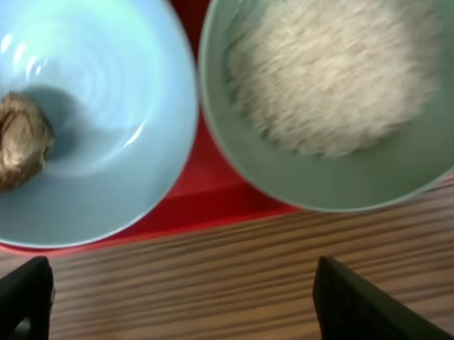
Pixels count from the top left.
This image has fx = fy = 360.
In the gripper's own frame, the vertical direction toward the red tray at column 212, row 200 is down.
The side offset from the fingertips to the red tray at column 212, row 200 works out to 14 millimeters right.
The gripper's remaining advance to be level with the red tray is 88 millimeters.
